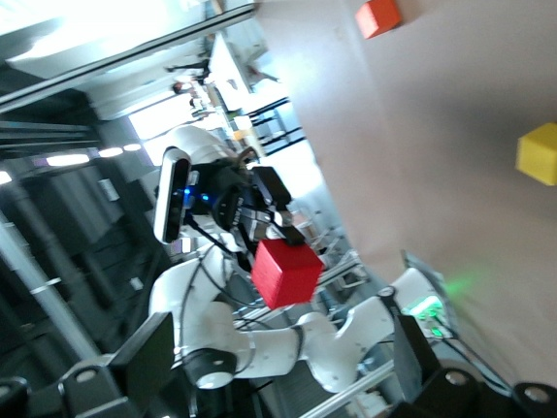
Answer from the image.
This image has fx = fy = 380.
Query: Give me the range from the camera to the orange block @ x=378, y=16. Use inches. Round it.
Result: The orange block @ x=378, y=16 appears at a camera distance of 25 inches.
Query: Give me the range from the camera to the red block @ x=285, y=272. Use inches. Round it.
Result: The red block @ x=285, y=272 appears at a camera distance of 15 inches.
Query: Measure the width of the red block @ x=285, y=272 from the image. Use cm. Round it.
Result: The real-world width of the red block @ x=285, y=272 is close to 8 centimeters.
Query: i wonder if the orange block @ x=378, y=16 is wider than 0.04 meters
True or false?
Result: True
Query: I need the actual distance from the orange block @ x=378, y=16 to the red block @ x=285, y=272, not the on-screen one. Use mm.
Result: The distance separating the orange block @ x=378, y=16 and the red block @ x=285, y=272 is roughly 462 millimeters.
